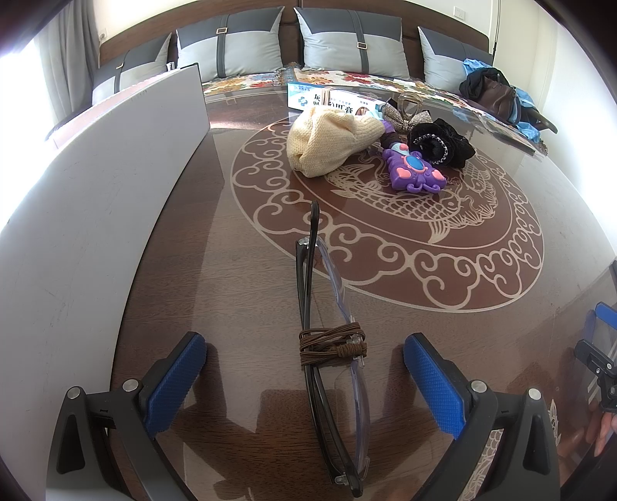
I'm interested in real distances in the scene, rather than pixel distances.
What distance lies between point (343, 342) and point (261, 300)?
50 mm

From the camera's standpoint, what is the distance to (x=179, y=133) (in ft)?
0.605

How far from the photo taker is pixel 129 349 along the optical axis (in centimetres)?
10.8

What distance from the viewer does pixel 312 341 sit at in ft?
0.354

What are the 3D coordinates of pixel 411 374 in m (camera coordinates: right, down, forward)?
(0.052, 0.051, 0.095)

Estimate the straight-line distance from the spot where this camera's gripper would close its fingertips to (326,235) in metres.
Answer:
0.062

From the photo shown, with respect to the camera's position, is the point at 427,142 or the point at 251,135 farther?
the point at 251,135

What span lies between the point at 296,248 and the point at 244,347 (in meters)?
0.067

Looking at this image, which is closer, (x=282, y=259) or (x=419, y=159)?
(x=282, y=259)

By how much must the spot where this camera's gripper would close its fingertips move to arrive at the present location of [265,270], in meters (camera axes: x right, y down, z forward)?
(-0.022, -0.033, 0.009)

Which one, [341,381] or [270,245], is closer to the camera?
[341,381]

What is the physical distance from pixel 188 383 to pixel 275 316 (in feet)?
0.187

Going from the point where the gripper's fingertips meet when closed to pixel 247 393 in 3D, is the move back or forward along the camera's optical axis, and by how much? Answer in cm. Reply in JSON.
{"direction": "back", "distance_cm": 3.0}

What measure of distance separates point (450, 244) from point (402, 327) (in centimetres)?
8.1

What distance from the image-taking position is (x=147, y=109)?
12.4 centimetres

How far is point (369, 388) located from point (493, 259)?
0.464 feet

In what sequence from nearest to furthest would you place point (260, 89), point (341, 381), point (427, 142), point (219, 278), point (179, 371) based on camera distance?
point (179, 371), point (341, 381), point (219, 278), point (427, 142), point (260, 89)

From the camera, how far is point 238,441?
0.086 m

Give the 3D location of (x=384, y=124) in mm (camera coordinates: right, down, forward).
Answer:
(84, -146, 200)

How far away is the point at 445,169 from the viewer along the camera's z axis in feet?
0.692

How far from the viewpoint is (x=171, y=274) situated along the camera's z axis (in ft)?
0.453

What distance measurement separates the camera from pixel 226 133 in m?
0.254

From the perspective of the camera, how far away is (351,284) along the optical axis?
5.25 inches

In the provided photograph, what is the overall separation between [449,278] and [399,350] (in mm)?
62

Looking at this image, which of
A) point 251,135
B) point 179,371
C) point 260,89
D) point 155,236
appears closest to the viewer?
point 179,371

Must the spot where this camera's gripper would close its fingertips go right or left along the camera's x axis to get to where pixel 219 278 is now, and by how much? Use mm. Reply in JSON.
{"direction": "left", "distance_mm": 49}

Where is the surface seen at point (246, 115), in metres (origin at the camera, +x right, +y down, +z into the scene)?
(-0.081, -0.223, 0.291)
